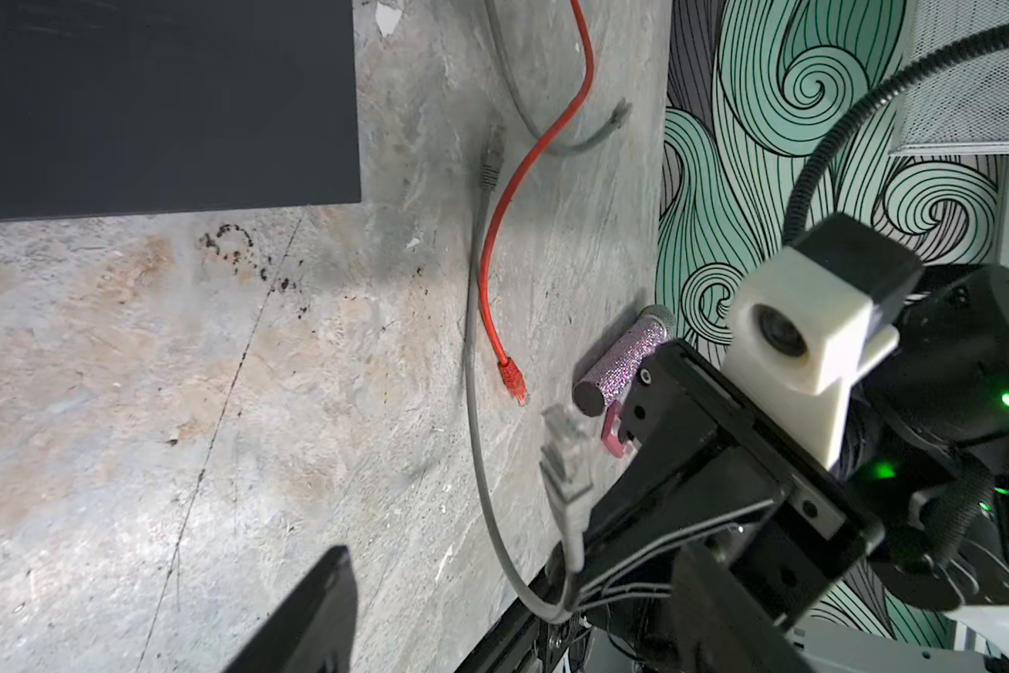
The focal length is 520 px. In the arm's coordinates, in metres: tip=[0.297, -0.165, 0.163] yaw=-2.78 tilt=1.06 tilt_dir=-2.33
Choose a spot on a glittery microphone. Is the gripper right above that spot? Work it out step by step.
Glittery microphone: at (605, 381)
Where the gripper would land: (109, 410)
Offset right in the image ≈ 0.399 m
Offset up in the image ≈ -0.087 m (measured parallel to the ground, though from here the point appears above the landing spot)
Image right, in the arm's axes = (cos(yaw), sin(yaw)) = (cos(-2.78), sin(-2.78)) = (-0.935, -0.354)
Image up, in the arm's axes = (-sin(yaw), cos(yaw)) = (0.354, -0.935)
Move = offset right · image right + offset up · image up = 0.399 · (-0.935, -0.354) + (-0.087) · (0.354, -0.935) = (-0.404, -0.060) m
Goal = tip + move = (0.297, -0.165) + (-0.404, -0.060) = (-0.107, -0.225) m
Length of the move = √((-0.404)² + (-0.060)²) = 0.408 m
Lined up (within 0.02 m)? 0.408 ≥ 0.02, so no
